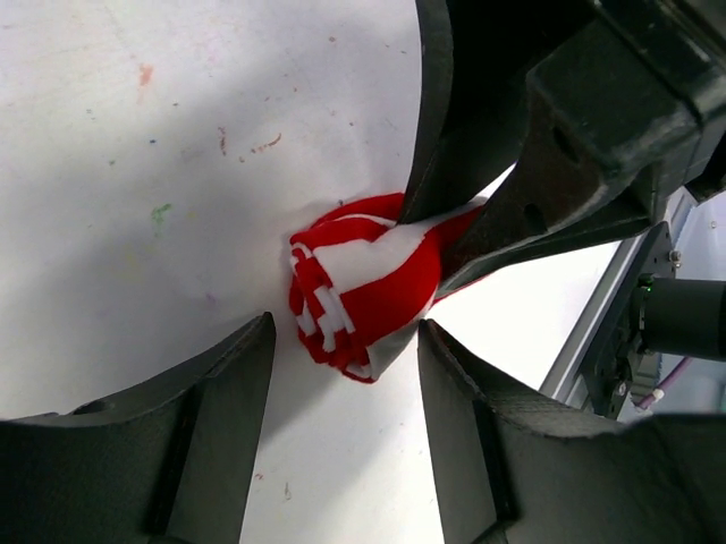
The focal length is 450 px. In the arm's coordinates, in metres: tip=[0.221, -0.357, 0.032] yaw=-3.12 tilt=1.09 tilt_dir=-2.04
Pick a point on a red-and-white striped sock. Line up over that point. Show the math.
Red-and-white striped sock: pixel (366, 271)
Where the gripper would land: (343, 327)
Gap right in the image ≈ -0.003 m
Gap up in the image ≈ 0.018 m
Image right, in the arm's axes = (cos(yaw), sin(yaw)) = (cos(-3.12), sin(-3.12)) = (-1.000, -0.022)
Image up, in the arm's axes = (-sin(yaw), cos(yaw)) = (0.022, -1.000)
Move = gap right × image right + gap up × image up = -0.003 × (-1.000, -0.022) + 0.018 × (0.022, -1.000) = (0.003, -0.018) m
Goal = tip + move = (0.221, -0.357) + (0.003, -0.018) = (0.224, -0.375) m
Length of the move = √(0.003² + (-0.018)²) = 0.018 m
Lined up before the move (within 0.02 m)? 0.018 < 0.02, so yes
